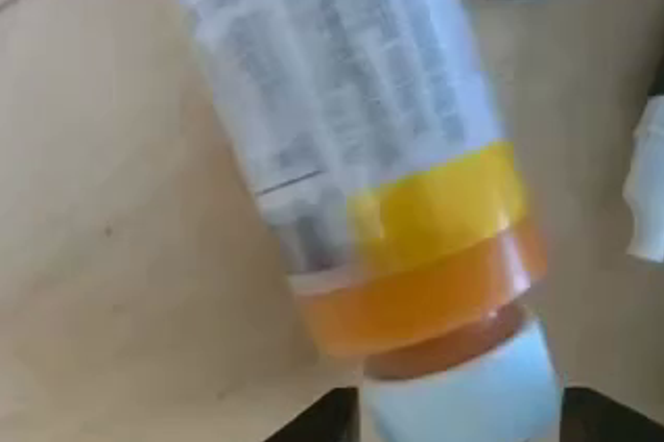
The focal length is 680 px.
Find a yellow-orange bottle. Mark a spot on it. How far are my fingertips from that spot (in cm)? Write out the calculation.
Where the fingertips would meet: pixel (477, 428), depth ≈ 10.9 cm
Yellow-orange bottle: pixel (333, 32), depth ≈ 8.0 cm
Ahead = object depth - fingertip depth = 8.0 - 10.9 = -2.9 cm
Right of the fingertips ≈ -2.0 cm
Down from the fingertips ≈ -5.1 cm
Straight-line distance = sqrt(ahead^2 + right^2 + down^2) = sqrt((-2.9)^2 + (-2.0)^2 + (-5.1)^2) = 6.2 cm
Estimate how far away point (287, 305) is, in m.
0.11
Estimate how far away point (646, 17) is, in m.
0.11
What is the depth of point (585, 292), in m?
0.12
